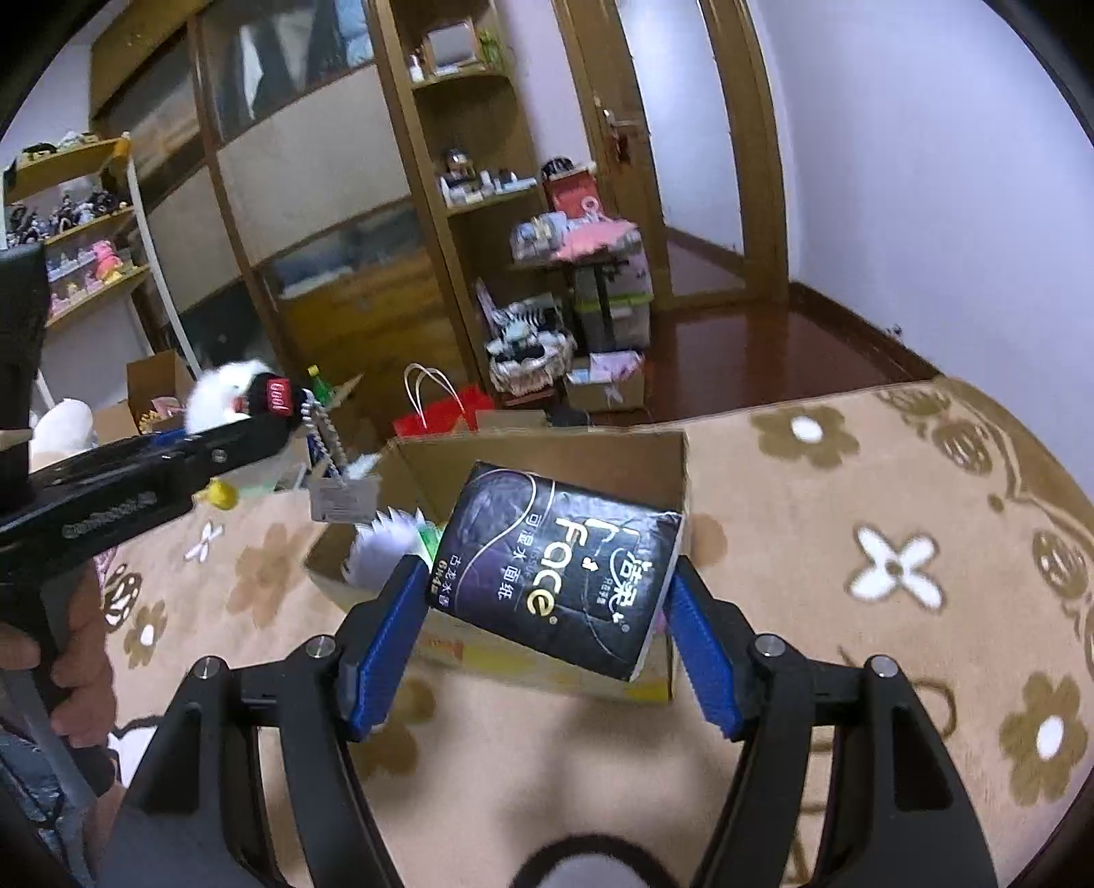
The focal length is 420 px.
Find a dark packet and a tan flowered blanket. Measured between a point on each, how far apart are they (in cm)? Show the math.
Dark packet: at (548, 565), depth: about 10.4 cm
Tan flowered blanket: at (906, 522), depth: about 25.8 cm
Offset across the image: about 30.8 cm
Depth offset = 25.8 - 10.4 = 15.4 cm
Total distance = sqrt(offset across the image^2 + depth offset^2) = sqrt(30.8^2 + 15.4^2) = 34.4 cm
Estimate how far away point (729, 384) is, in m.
1.35
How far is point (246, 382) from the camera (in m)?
0.15
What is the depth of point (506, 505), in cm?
11.3
